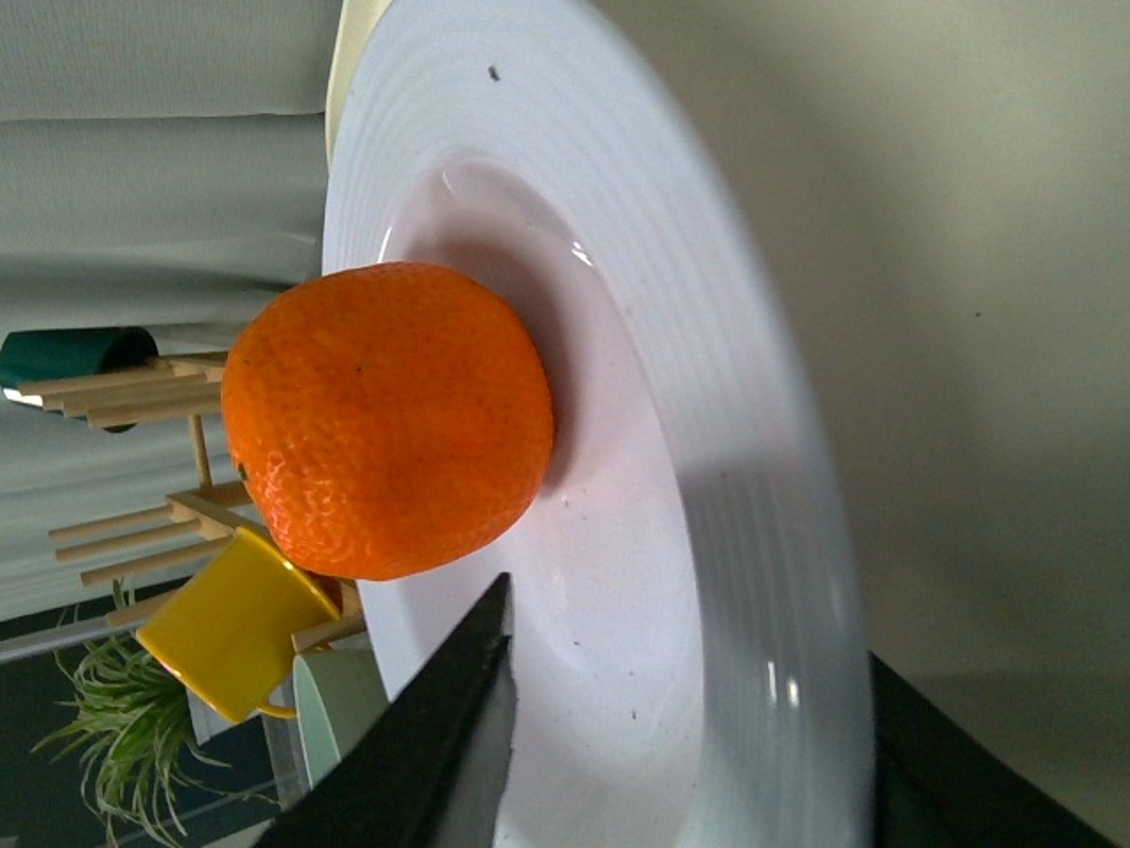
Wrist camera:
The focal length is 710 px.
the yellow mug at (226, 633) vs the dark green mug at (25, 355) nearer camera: the yellow mug
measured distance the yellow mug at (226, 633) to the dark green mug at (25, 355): 271 mm
